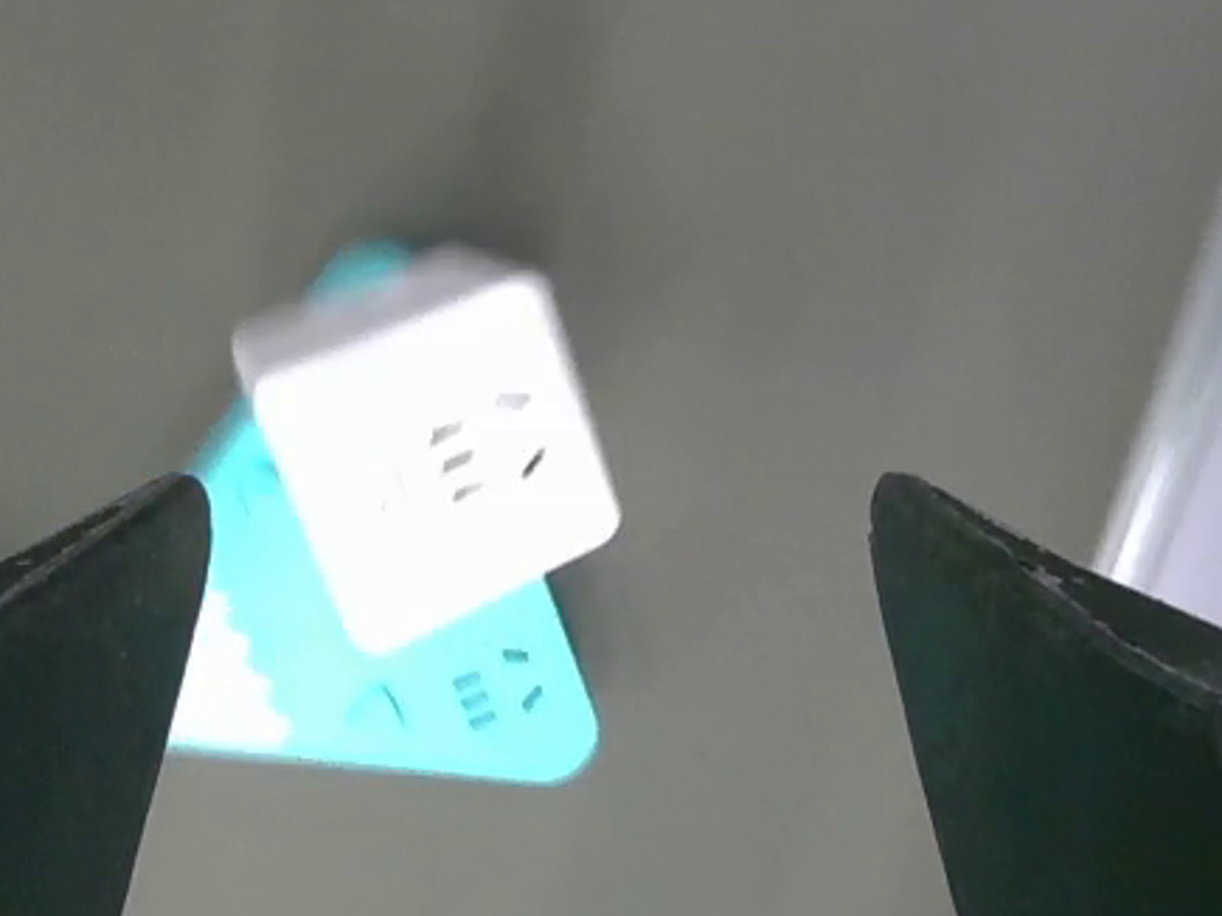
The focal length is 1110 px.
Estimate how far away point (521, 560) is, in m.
0.216
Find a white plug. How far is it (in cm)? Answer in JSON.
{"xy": [419, 406], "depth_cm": 20.3}
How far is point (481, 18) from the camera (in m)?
0.274
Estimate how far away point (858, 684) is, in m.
0.336
